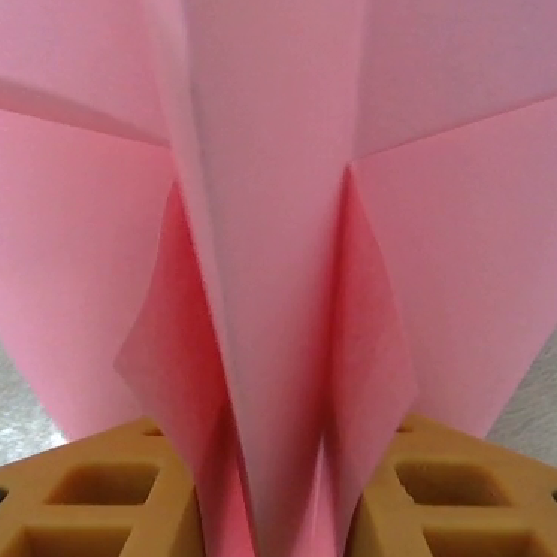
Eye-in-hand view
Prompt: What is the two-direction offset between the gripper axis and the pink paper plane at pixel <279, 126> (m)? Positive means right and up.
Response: [0.000, 0.049]

